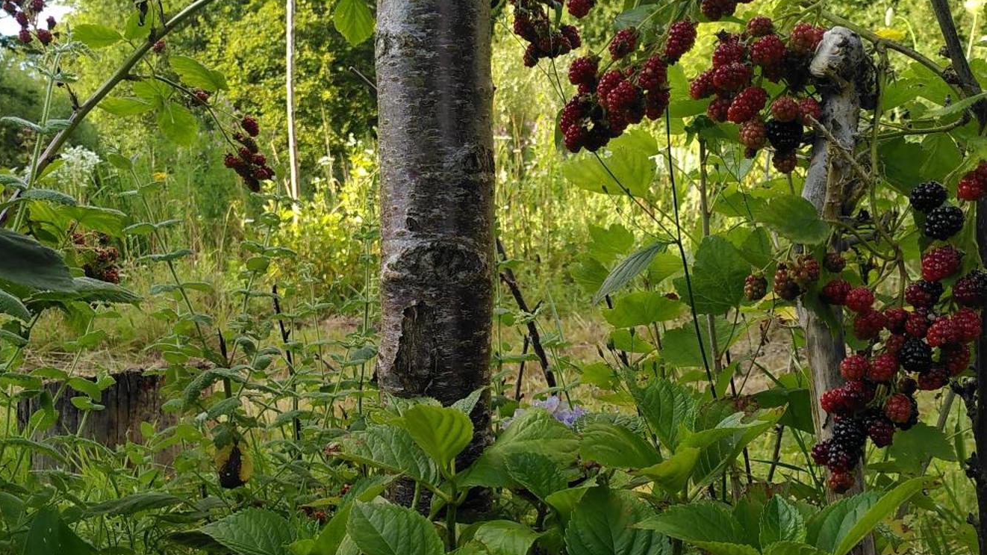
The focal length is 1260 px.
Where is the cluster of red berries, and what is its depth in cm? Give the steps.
Location: (621, 87)
Edges: (563, 139), (693, 22)
Span in the image = sqrt((693 - 563)^2 + (139 - 22)^2) = 175 px
True span ≈ 14.4 cm
Distance from the camera = focal length * true span / span in the image = 1260 * 14.4 / 175 = 103.7 cm
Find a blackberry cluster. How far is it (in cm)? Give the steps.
Location: (754, 88)
Edges: (751, 16), (778, 170)
Span in the image = sqrt((778 - 751)^2 + (170 - 16)^2) = 156 px
True span ≈ 11.4 cm
Distance from the camera = focal length * true span / span in the image = 1260 * 11.4 / 156 = 92.1 cm
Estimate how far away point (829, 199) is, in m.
0.91
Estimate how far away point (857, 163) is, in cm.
88.4
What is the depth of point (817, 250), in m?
0.90
